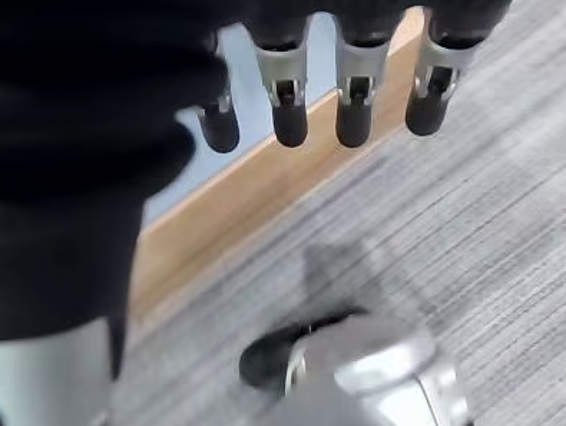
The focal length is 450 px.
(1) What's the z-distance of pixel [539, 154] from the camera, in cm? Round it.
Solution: Looks like 59 centimeters.
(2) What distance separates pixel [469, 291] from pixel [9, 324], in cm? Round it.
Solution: Roughly 58 centimeters.
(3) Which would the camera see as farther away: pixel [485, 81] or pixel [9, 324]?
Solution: Pixel [485, 81], I'd say.
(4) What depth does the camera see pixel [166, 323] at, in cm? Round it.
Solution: Estimated at 61 centimeters.
